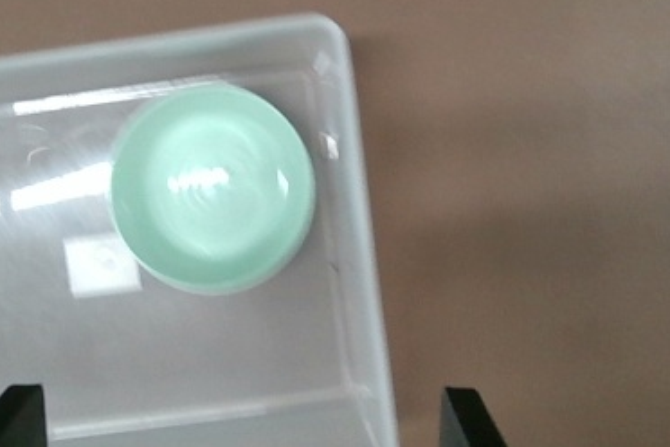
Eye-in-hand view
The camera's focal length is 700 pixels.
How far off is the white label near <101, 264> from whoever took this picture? 44.4 centimetres.
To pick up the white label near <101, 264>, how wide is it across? 4.5 centimetres.
